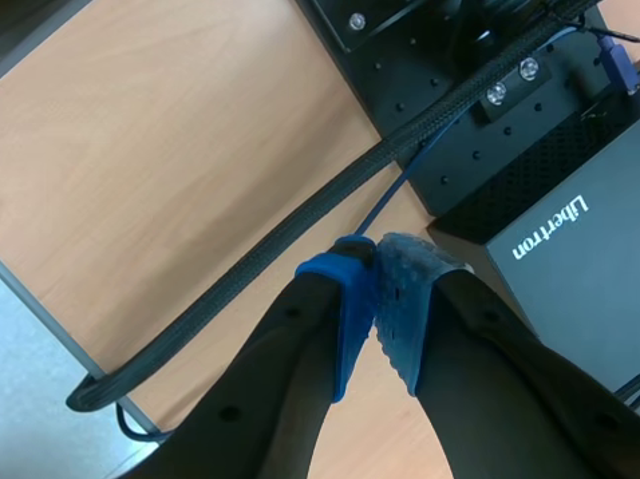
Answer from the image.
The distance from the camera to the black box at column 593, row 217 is 32.3 cm.
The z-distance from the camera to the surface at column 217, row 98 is 33.3 cm.
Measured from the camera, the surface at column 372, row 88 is 34.9 cm away.
